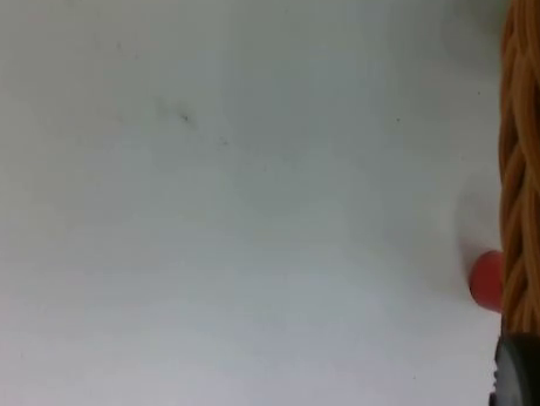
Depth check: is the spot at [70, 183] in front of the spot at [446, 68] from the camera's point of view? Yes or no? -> yes
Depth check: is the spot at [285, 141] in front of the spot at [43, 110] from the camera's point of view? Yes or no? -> no
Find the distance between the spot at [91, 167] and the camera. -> It's roughly 10.6 inches from the lens.
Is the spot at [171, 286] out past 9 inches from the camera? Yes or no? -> yes
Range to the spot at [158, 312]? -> 11.1 inches.
